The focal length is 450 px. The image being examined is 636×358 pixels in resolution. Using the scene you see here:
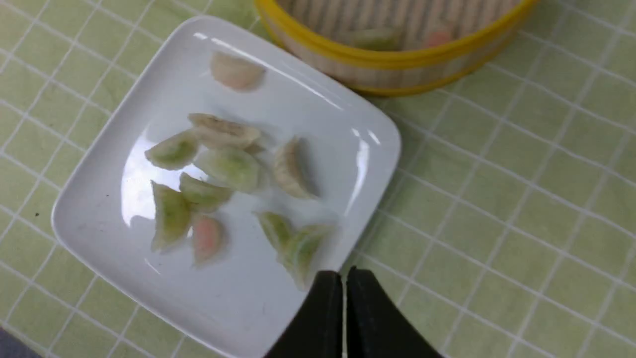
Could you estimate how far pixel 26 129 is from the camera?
415 millimetres

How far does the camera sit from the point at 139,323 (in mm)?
383

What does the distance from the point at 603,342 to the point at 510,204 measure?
0.420 feet

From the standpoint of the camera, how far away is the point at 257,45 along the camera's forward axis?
1.283 ft

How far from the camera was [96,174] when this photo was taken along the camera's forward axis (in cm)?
39.2

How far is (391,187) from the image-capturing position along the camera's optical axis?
1.263ft

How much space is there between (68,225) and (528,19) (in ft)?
1.420

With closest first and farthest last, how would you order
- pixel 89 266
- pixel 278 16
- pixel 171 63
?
pixel 278 16 → pixel 89 266 → pixel 171 63

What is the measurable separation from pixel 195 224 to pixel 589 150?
1.102 ft

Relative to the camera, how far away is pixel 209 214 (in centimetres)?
38.6

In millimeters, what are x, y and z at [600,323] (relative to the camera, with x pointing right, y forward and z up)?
(216, 358, -108)

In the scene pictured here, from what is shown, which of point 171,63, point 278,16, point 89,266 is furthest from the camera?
point 171,63

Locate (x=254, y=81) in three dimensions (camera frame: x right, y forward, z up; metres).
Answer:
(-0.065, 0.396, 0.092)

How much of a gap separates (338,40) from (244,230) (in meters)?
0.178

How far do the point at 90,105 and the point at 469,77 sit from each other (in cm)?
34.1

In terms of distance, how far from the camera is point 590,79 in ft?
1.270

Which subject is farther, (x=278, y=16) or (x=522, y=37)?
(x=522, y=37)

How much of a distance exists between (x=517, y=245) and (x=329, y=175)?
0.543 ft

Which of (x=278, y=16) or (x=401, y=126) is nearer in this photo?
(x=278, y=16)

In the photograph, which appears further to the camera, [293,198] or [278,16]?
[293,198]

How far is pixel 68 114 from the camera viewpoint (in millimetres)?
414

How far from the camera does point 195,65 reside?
40.3cm

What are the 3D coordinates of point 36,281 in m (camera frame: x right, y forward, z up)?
(-0.253, 0.394, -0.082)
